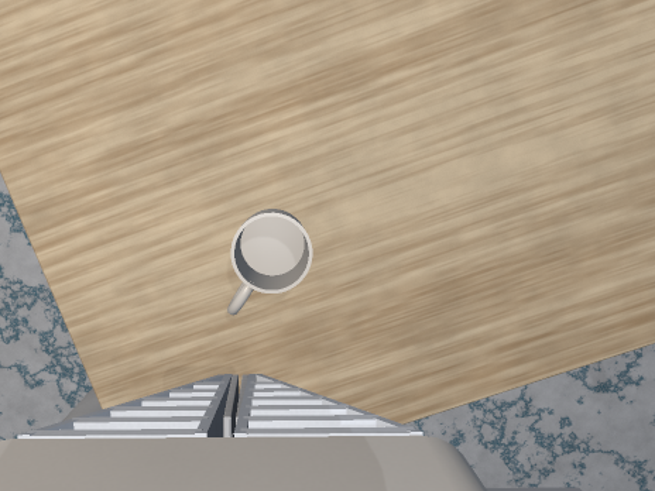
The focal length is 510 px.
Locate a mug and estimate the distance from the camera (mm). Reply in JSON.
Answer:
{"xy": [268, 254], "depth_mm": 494}

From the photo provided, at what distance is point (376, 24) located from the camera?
1.591 ft

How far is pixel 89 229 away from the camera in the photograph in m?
0.48

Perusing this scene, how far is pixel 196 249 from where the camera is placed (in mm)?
490

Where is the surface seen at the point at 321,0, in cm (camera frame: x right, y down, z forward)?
(-0.9, -22.1, 47.7)

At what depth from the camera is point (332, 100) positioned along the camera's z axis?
48.8 centimetres

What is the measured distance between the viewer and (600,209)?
526 millimetres

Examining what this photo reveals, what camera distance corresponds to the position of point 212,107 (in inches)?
18.79

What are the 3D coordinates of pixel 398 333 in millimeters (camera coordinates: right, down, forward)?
(68, 90, 520)

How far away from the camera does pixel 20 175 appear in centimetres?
46.5

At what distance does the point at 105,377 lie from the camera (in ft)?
1.62
